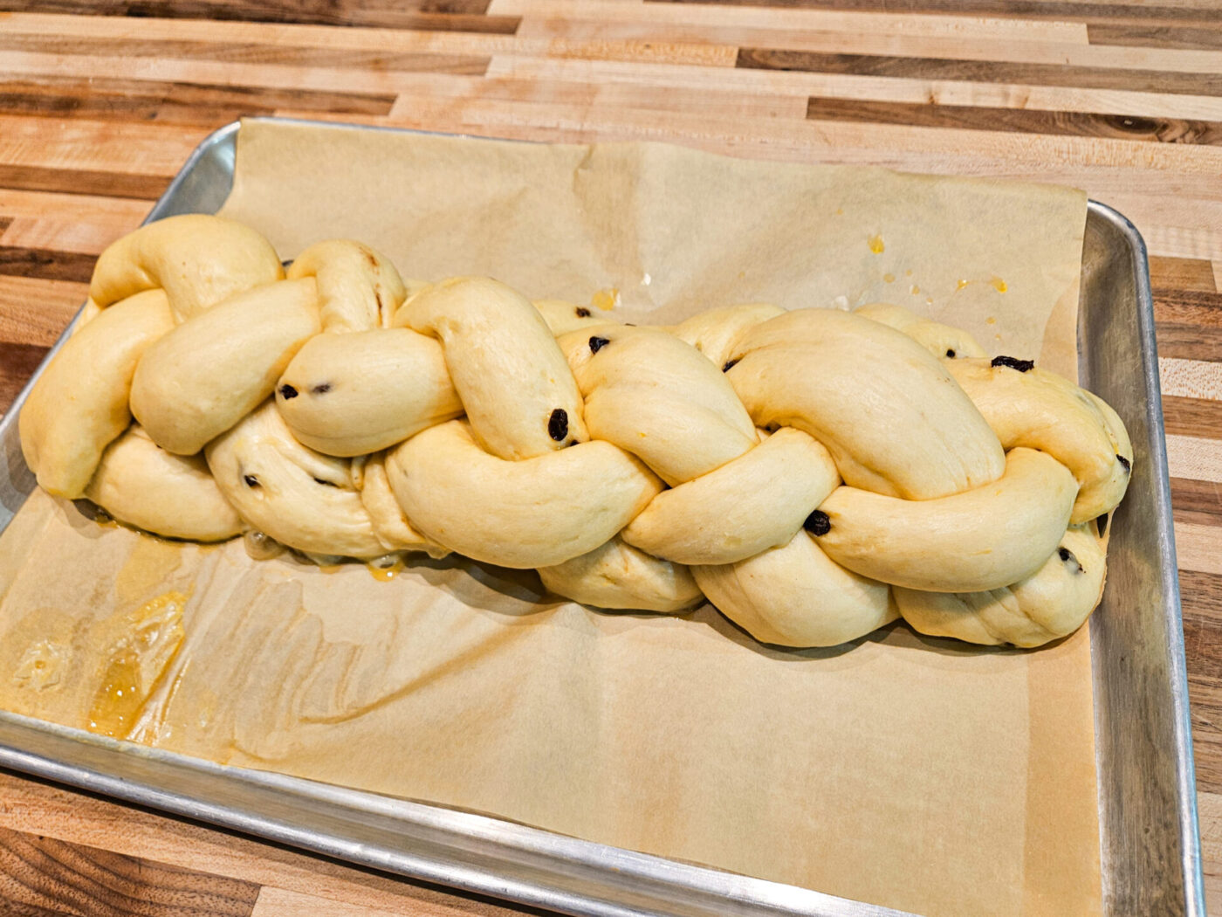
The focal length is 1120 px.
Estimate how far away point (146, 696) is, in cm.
44.4
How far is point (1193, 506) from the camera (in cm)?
47.7
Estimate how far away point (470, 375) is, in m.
0.411
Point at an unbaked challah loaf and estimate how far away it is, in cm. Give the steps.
Position in the image: (584, 437)
Endpoints: (45, 369), (1106, 515)
Size in pixels = √((1106 - 45)² + (515 - 369)²) = 1071 px
Actual size ≈ 40.0 cm
Depth = focal length · actual size / size in pixels = 1120 · 40.0 / 1071 = 41.8 cm
